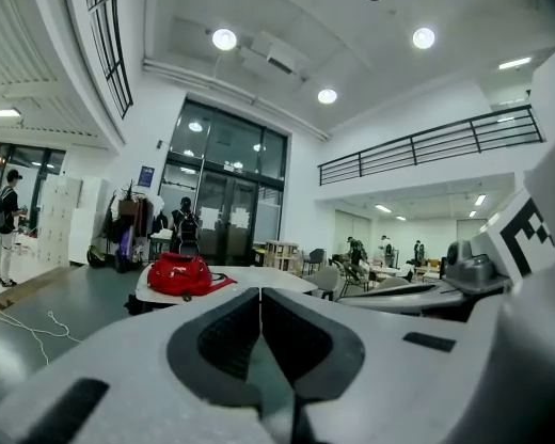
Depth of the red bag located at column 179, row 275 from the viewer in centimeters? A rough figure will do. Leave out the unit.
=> 78
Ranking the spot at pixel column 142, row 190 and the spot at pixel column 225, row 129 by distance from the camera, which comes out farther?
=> spot at pixel column 225, row 129
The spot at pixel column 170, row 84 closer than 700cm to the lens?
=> Yes.
